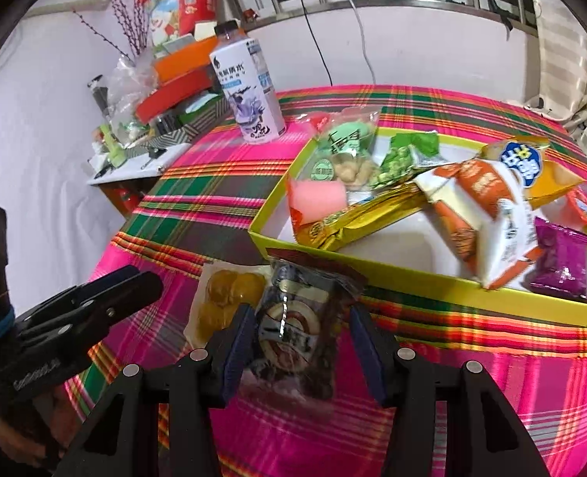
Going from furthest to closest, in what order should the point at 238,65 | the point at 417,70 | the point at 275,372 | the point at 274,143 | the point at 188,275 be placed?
the point at 417,70, the point at 274,143, the point at 238,65, the point at 188,275, the point at 275,372

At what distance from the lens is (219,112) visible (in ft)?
1.671

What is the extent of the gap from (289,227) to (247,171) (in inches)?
4.85

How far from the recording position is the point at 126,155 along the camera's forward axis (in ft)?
1.864

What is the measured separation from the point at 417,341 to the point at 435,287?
0.033 meters

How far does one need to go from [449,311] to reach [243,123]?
0.310 metres

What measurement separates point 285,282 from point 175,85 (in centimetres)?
55.3

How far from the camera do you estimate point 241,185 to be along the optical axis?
26.3cm

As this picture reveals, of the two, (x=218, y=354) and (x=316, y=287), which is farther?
(x=316, y=287)

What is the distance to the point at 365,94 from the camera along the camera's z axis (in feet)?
1.221

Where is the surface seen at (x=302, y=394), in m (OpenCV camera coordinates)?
(0.004, 0.080, 0.104)

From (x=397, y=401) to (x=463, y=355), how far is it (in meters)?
0.079

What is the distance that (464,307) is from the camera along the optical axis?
11.7 centimetres

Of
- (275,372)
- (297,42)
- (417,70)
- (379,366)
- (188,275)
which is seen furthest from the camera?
(297,42)

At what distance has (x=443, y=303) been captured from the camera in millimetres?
124

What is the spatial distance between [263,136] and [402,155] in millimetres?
208

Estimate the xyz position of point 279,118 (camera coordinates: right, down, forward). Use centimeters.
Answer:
(-2.0, -16.6, 30.1)

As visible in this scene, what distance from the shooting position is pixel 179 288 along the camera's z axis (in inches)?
7.47

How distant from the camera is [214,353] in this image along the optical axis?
77 mm

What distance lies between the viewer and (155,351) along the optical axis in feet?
0.509

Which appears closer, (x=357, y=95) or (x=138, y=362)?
(x=138, y=362)

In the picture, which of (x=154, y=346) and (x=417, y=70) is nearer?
(x=154, y=346)

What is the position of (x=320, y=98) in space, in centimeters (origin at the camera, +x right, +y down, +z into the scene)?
(5.0, -26.7, 39.9)
